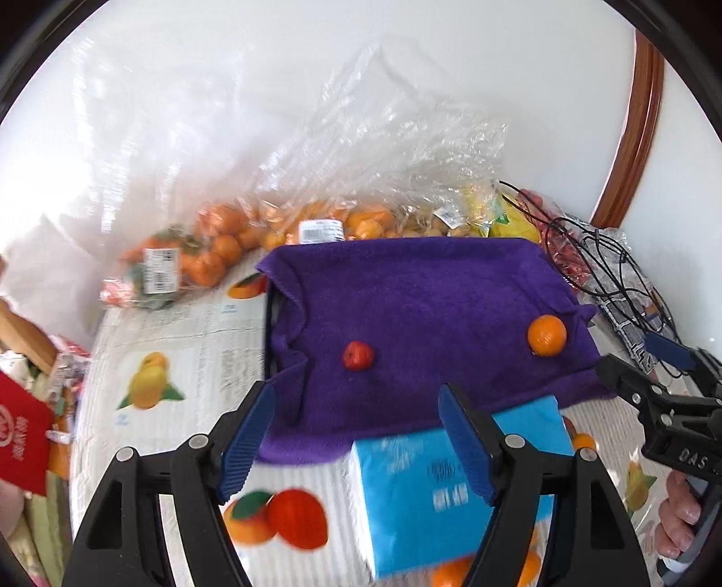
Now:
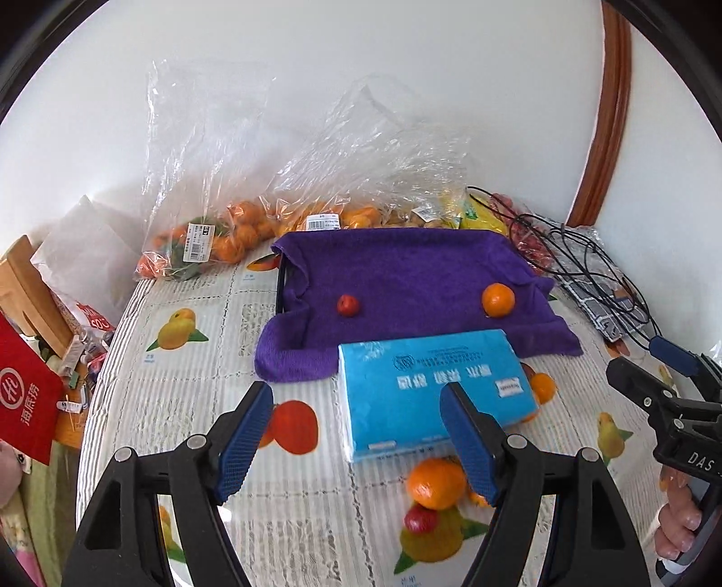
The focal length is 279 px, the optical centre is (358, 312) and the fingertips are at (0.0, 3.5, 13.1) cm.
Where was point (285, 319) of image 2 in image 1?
[277, 382]
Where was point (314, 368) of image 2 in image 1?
[318, 456]
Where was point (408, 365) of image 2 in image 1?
[446, 475]
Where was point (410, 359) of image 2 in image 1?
[449, 467]
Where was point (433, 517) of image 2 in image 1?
out of view
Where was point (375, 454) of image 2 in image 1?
[400, 574]
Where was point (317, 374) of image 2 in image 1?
[323, 459]
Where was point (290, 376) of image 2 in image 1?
[289, 461]
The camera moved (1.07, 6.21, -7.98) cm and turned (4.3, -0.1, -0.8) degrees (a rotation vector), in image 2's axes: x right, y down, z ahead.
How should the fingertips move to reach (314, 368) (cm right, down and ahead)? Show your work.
Match in image 1: (318, 456)
Lens distortion: too large to triangulate
Estimated depth ~ 24.5 cm
Right of the camera = (x - centre x) * depth / focal length = (314 - 358) * 24.5 / 279 = -3.9 cm
Down from the camera = (y - centre y) * depth / focal length = (368 - 312) * 24.5 / 279 = 4.9 cm
Offset = (right, down, depth) - fingertips = (-3.9, 4.9, 24.5) - (0.0, 3.5, 13.1) = (-3.9, 1.4, 11.4) cm
Between the fingers? no
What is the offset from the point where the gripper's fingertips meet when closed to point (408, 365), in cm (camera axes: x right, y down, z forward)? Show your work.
Match in image 1: (446, 475)
Lens distortion: too large to triangulate
Estimated depth ~ 20.5 cm
Right of the camera ~ 3.8 cm
Down from the camera ~ 4.0 cm
Offset = (right, down, depth) - fingertips = (3.8, 4.0, 20.5) - (0.0, 3.5, 13.1) = (3.8, 0.5, 7.4) cm
Between the fingers? no
